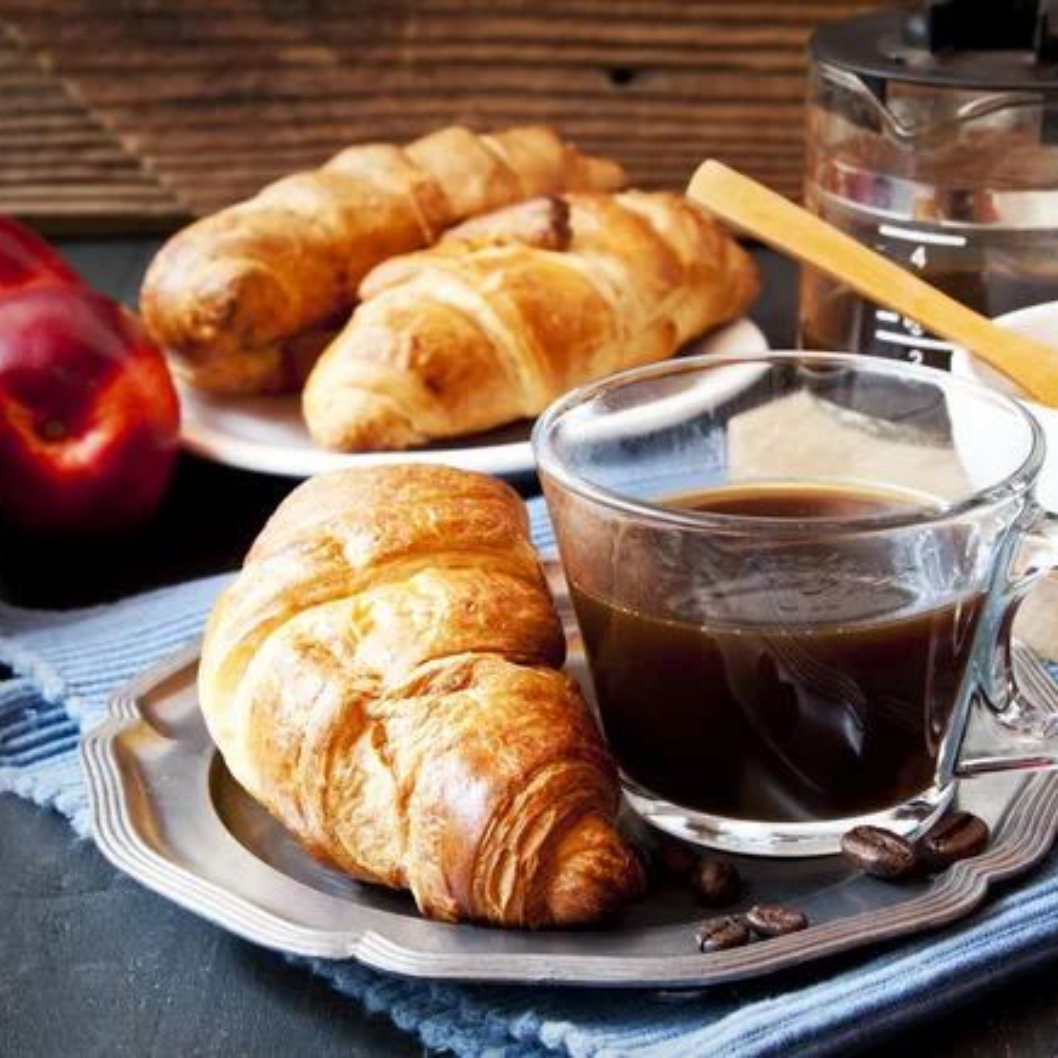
the flaky croissant crust @ (331,243) distance from viewpoint: 80.0 cm
distant one of the wooden spoon, the glass coffee cup: The wooden spoon
farther object (the white ceramic plate | point (289,37)): Point (289,37)
